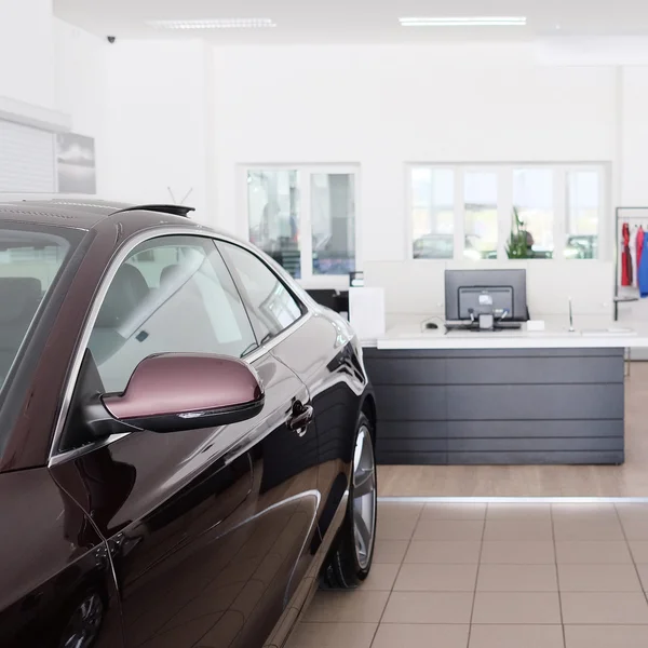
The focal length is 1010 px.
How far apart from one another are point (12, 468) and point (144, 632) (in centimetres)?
26

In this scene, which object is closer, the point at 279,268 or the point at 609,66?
the point at 279,268

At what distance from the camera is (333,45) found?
10.3 meters

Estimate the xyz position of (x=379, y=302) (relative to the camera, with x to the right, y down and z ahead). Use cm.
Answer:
(29, -11, 534)

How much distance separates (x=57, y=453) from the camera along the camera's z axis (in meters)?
1.17

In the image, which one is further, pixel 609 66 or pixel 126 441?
pixel 609 66

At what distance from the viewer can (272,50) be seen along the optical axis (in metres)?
10.4

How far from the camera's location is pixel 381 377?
5.20m

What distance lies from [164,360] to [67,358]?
0.12 m

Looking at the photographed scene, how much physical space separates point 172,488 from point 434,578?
7.02 feet

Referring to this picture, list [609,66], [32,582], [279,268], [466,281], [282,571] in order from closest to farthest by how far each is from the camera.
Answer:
[32,582], [282,571], [279,268], [466,281], [609,66]

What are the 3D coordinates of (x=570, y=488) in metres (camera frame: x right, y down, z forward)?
(1.14, 0.76, 4.67)

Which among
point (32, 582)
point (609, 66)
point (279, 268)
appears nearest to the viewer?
point (32, 582)

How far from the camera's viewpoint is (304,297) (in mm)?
2629

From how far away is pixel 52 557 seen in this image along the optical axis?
1.05 meters

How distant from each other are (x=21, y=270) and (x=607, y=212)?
9.69 m

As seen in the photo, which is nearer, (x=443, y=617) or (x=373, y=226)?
(x=443, y=617)

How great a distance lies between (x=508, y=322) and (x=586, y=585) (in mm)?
2967

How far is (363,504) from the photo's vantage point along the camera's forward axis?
3041 mm

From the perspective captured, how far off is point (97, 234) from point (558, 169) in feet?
31.2

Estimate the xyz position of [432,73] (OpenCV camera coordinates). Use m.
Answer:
(1.10, -2.52, 10.20)

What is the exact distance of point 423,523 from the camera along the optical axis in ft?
13.2

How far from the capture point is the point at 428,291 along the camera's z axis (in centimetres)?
659
